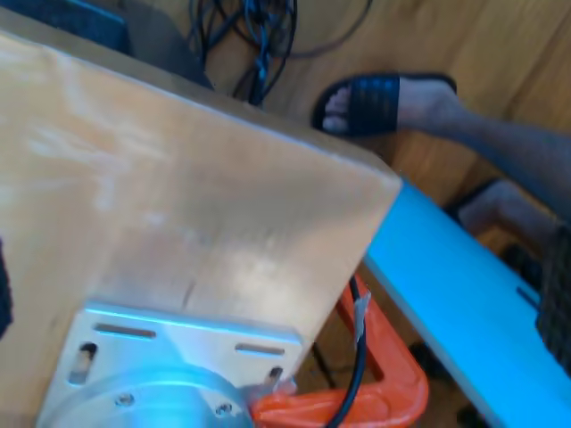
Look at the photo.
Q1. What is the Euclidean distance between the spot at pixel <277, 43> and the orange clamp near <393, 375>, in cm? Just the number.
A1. 82.1

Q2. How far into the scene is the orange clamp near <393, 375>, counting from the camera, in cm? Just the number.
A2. 33.8

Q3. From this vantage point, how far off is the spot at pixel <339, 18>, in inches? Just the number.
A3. 42.2

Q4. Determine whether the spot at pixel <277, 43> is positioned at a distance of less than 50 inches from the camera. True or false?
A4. true

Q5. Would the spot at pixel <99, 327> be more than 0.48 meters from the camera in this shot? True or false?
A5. false

